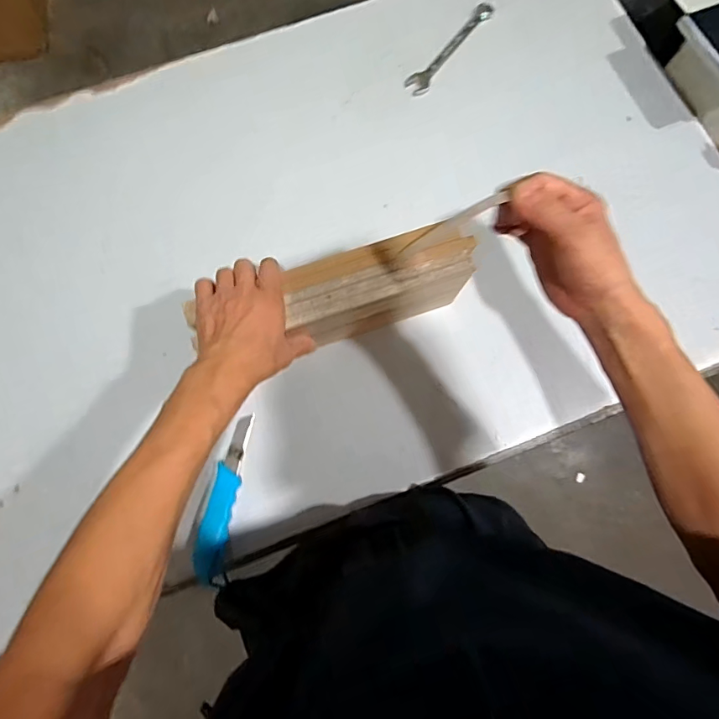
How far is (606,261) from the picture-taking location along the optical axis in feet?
1.14

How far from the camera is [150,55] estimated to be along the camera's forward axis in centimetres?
185.2

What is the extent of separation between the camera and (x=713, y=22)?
0.61 meters

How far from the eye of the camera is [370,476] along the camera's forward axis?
58.3cm

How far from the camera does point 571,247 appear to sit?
0.35 m

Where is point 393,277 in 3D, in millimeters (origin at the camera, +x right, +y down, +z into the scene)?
(34, -87, 481)

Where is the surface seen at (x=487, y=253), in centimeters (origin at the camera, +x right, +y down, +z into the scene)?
(16.7, -14.0, 60.8)

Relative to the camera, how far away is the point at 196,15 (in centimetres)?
181.2

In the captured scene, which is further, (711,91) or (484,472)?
(484,472)

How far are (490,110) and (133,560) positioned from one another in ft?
2.36

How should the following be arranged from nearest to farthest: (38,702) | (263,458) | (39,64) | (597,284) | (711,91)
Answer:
(38,702), (597,284), (263,458), (711,91), (39,64)

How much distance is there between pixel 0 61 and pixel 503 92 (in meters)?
2.08

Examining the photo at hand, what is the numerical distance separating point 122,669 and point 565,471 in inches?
56.73

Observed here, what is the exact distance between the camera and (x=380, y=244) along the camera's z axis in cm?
48.4

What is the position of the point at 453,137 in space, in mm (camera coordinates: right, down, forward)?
(142, -339, 687)

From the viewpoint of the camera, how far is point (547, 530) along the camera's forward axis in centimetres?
137.3

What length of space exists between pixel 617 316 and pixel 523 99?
48.6 centimetres

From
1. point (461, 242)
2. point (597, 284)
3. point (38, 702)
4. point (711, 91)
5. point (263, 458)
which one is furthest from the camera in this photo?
point (711, 91)

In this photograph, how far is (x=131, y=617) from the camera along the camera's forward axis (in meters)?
0.32

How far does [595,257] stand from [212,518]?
1.560ft

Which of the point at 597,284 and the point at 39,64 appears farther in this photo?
the point at 39,64

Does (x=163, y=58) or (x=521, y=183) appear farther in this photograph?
(x=163, y=58)

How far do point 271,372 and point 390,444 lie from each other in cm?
21.6
